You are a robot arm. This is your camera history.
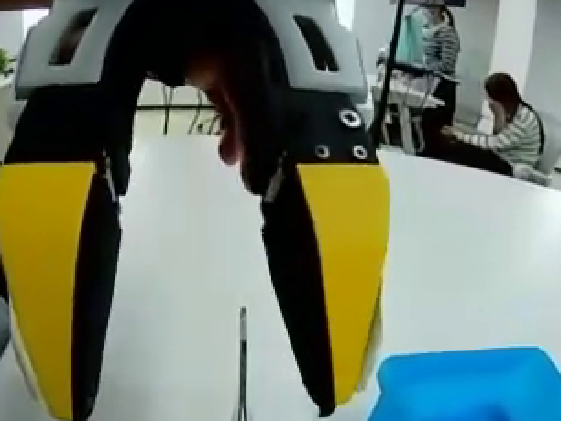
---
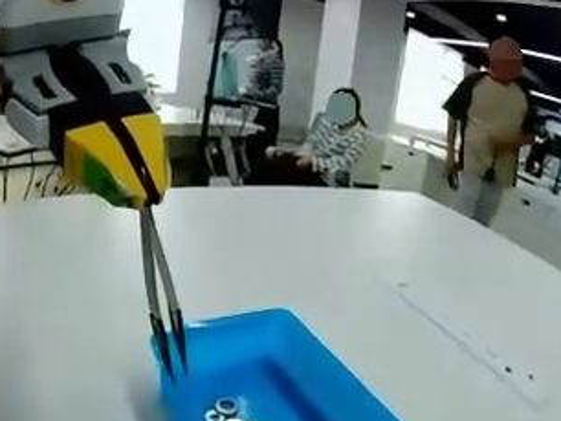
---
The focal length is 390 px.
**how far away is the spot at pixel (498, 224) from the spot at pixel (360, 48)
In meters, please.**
2.579 meters.

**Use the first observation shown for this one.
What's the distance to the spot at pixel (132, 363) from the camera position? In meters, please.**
0.212 meters.

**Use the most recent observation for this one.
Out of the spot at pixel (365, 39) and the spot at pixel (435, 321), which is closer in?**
The spot at pixel (435, 321).

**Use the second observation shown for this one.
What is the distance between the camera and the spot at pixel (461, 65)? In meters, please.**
5.385 meters.

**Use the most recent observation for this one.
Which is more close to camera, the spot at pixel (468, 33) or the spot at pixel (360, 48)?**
The spot at pixel (360, 48).

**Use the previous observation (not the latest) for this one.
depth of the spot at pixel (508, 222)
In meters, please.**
0.512 meters.

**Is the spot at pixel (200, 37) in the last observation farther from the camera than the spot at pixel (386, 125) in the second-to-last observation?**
Yep.

